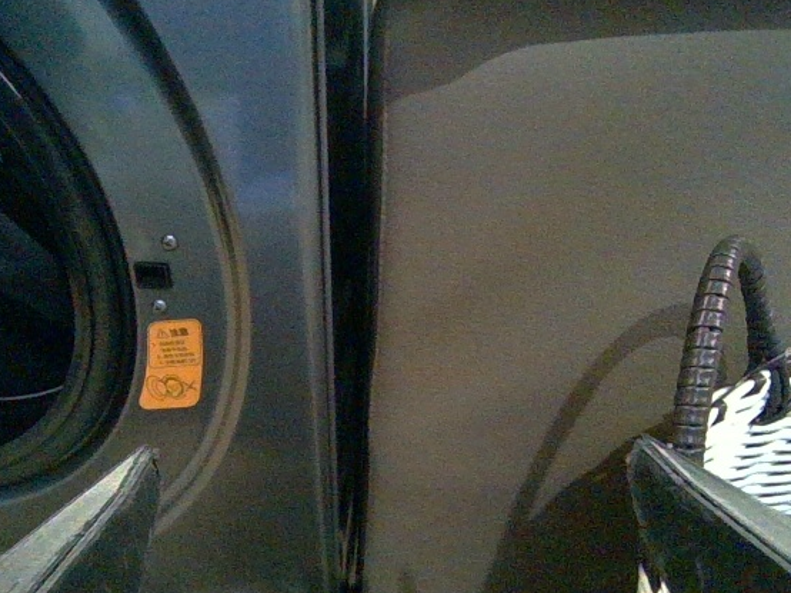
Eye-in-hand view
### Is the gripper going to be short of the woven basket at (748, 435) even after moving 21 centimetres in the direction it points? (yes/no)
No

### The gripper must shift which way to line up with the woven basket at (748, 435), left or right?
right

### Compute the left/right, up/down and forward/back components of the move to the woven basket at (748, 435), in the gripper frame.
19.7 centimetres right / 11.7 centimetres down / 14.0 centimetres forward

